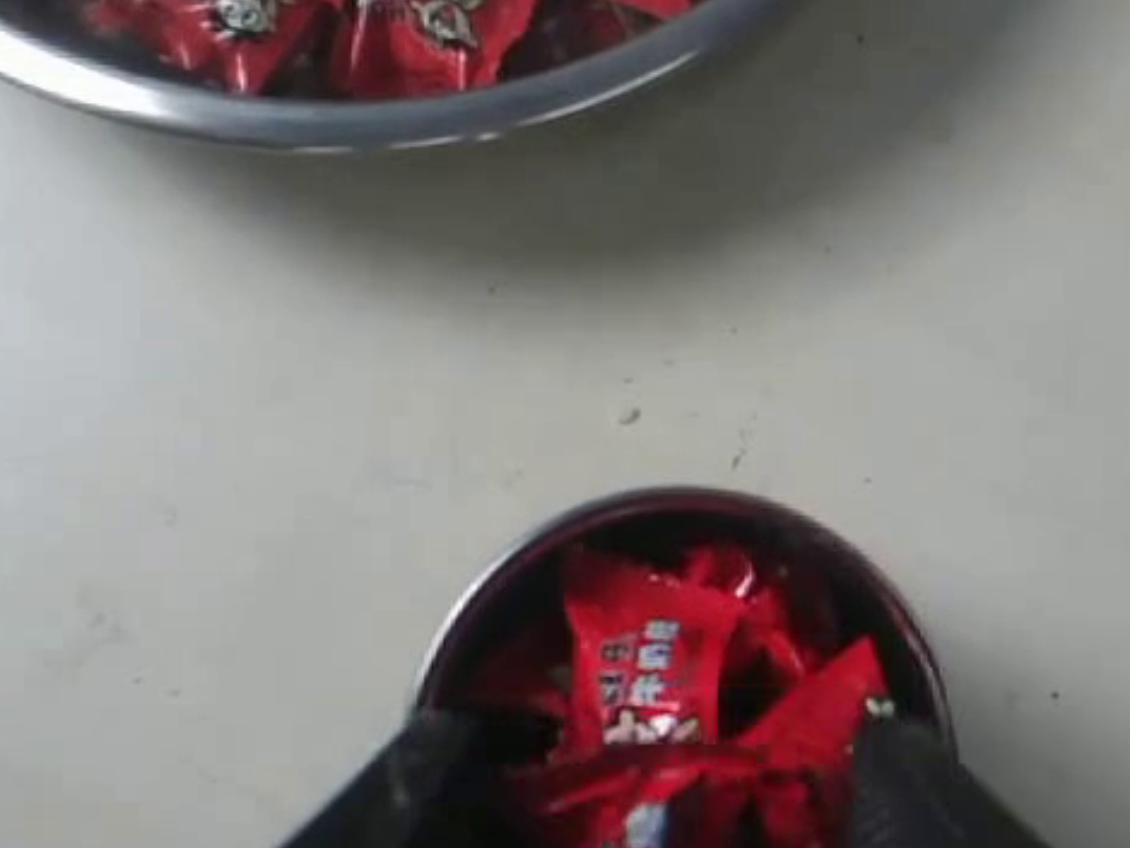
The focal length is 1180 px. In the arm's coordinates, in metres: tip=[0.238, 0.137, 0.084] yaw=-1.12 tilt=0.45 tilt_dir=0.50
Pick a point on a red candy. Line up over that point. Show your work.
Red candy: pixel (430, 27)
Going straight down, the gripper lands at: (673, 702)
Gap right in the picture ~ -0.044 m
Gap up in the picture ~ 0.117 m
Picture right, in the arm's axes = (cos(yaw), sin(yaw)) = (cos(-1.12), sin(-1.12)) = (0.436, -0.900)
Picture up, in the arm's axes = (-sin(yaw), cos(yaw)) = (0.900, 0.436)
Move = gap right * picture right + gap up * picture up = -0.044 * (0.436, -0.900) + 0.117 * (0.900, 0.436) = (0.086, 0.091) m
New position = tip + move = (0.238, 0.137) + (0.086, 0.091) = (0.324, 0.228) m
Distance to move = sqrt(0.086**2 + 0.091**2) = 0.125 m
Lined up before the move (within 0.02 m)? 0.125 >= 0.02, so no
